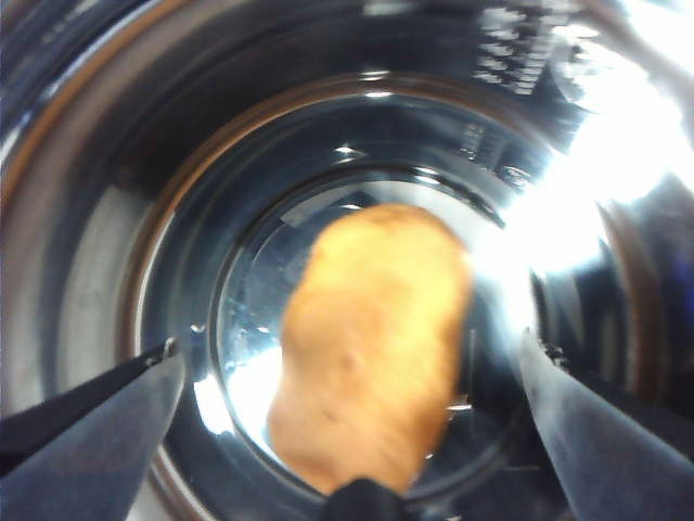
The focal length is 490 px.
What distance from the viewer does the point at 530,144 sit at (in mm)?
178

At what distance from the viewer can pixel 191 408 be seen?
19.7cm

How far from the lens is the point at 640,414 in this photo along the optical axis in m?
0.09

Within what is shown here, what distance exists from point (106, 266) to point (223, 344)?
0.198ft

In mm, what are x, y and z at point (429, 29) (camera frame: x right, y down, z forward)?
(22, -69, 148)

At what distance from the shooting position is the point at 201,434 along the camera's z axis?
195mm

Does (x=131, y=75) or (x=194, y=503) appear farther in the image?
(x=194, y=503)

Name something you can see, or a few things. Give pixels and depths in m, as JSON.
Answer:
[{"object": "potato", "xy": [369, 347], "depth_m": 0.131}]

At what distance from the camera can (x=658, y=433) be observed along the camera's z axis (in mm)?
87

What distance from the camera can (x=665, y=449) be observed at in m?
0.08

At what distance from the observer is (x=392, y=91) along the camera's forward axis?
18.1 centimetres

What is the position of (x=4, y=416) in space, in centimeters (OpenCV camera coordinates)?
(-9.9, 4.4, 13.8)

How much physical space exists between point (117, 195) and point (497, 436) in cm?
16.3

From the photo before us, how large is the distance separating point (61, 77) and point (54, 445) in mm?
94

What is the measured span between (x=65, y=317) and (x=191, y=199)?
0.06 m

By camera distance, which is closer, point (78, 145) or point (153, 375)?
point (153, 375)

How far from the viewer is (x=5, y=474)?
0.231 feet

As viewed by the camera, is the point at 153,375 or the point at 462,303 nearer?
the point at 153,375
